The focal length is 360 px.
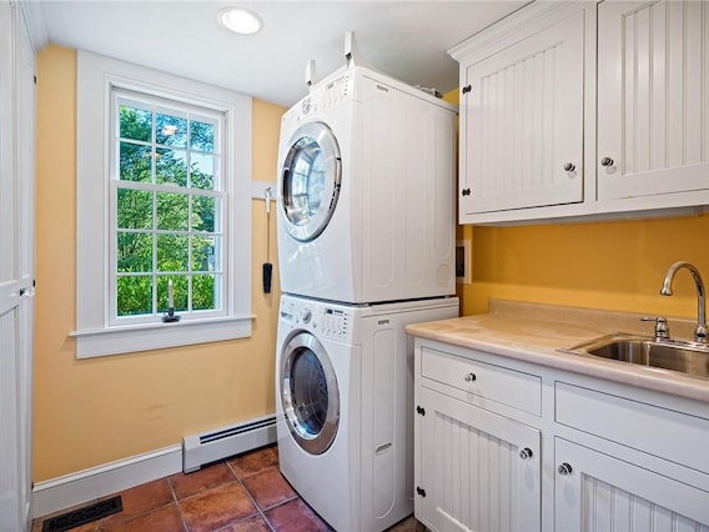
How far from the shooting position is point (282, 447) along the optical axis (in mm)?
2022

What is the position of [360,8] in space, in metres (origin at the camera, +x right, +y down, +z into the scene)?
(0.02, -1.08, 1.53)

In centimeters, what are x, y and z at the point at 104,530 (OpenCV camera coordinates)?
(-114, 121, 167)

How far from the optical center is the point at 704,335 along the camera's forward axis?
1.25 m

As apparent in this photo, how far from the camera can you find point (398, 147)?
5.45 ft

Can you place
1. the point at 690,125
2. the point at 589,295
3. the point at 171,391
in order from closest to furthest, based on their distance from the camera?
the point at 690,125 < the point at 589,295 < the point at 171,391

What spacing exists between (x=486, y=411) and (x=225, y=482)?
1.55 m

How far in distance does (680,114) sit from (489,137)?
67cm

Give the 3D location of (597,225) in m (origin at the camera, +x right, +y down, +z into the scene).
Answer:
(1.09, -0.18, 1.63)

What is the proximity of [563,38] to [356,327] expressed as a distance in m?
1.39

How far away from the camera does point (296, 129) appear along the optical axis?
6.11 ft

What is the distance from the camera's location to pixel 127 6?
1549mm

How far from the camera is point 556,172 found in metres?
1.43

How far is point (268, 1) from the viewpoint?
1.51 m

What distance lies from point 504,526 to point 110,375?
6.52 ft

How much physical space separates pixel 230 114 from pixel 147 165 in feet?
1.97

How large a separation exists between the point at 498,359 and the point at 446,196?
0.90 metres

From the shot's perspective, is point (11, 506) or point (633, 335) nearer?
point (11, 506)

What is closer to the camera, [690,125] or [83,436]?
[690,125]

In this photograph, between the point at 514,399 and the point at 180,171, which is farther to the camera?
the point at 180,171

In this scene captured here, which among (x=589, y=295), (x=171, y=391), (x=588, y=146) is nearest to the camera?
(x=588, y=146)

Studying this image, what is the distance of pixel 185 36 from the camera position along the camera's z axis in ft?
5.75

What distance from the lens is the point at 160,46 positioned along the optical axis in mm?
1843
